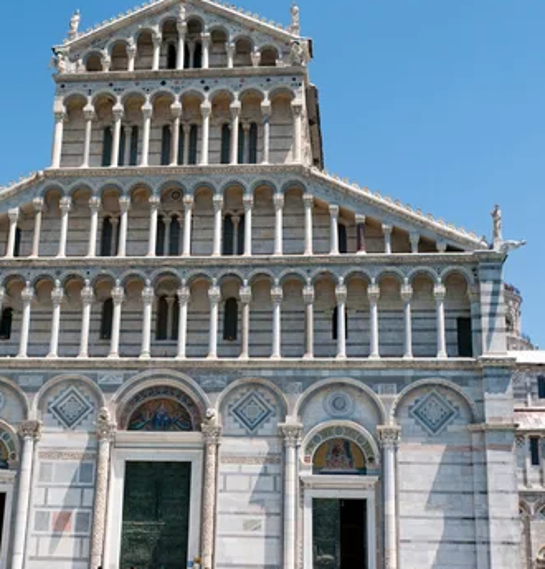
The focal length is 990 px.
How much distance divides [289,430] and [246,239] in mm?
6992

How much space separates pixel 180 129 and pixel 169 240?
177 inches

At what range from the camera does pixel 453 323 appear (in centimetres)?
3477

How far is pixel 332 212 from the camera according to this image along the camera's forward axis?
35.4 metres

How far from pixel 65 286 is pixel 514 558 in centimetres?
1772

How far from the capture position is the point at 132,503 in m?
34.0

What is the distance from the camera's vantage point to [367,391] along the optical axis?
33697mm

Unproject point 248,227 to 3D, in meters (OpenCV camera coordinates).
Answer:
(-0.87, -2.06, 35.56)

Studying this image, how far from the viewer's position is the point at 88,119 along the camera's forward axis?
37.6m

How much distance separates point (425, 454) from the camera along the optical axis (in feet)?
109

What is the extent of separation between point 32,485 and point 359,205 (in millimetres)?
14964

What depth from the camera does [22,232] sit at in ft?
122

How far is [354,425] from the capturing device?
33.5 metres

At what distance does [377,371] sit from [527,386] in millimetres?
29750

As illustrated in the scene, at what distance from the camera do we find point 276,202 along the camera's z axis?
35709mm

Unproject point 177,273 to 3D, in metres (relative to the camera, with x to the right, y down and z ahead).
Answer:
(-3.38, -0.39, 35.14)

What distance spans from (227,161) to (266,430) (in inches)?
410

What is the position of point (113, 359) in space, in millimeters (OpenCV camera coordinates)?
(-5570, 2618, 34549)
